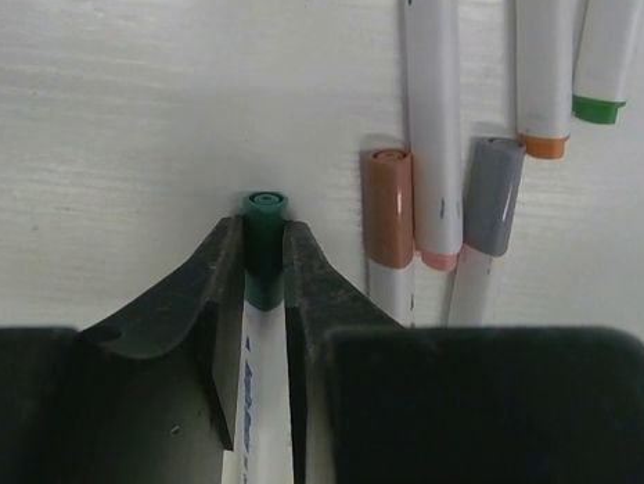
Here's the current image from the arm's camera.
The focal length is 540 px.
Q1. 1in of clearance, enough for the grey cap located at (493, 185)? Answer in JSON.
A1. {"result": true}

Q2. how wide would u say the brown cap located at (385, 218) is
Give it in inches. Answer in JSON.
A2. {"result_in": 0.5}

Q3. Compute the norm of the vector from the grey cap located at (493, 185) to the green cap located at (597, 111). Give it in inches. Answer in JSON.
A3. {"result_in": 1.2}

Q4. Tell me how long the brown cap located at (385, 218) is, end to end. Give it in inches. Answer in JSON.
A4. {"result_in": 1.3}

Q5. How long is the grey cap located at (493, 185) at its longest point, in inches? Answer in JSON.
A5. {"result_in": 1.2}

